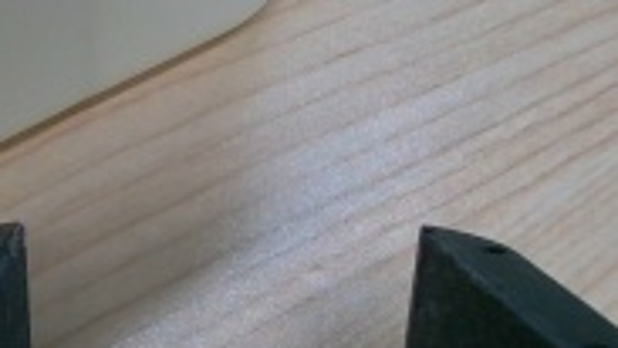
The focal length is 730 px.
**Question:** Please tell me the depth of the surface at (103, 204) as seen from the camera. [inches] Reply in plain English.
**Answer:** In this image, the depth of the surface at (103, 204) is roughly 4.6 in.

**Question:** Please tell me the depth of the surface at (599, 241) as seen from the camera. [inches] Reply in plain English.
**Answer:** In this image, the depth of the surface at (599, 241) is roughly 5.3 in.

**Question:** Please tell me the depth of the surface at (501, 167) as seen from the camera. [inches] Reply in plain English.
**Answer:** In this image, the depth of the surface at (501, 167) is roughly 5.4 in.

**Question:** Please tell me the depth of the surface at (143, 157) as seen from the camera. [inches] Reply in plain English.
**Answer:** In this image, the depth of the surface at (143, 157) is roughly 4.8 in.

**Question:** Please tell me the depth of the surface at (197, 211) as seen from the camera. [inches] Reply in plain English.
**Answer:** In this image, the depth of the surface at (197, 211) is roughly 4.7 in.

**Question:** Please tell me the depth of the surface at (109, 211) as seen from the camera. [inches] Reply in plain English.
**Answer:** In this image, the depth of the surface at (109, 211) is roughly 4.5 in.

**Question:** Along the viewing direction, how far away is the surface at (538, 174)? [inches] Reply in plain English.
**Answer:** Looking through the camera, the surface at (538, 174) is about 5.5 in away.

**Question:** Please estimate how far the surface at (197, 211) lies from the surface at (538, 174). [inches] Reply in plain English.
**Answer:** The 3D distance between the surface at (197, 211) and the surface at (538, 174) comes to 2.4 in.

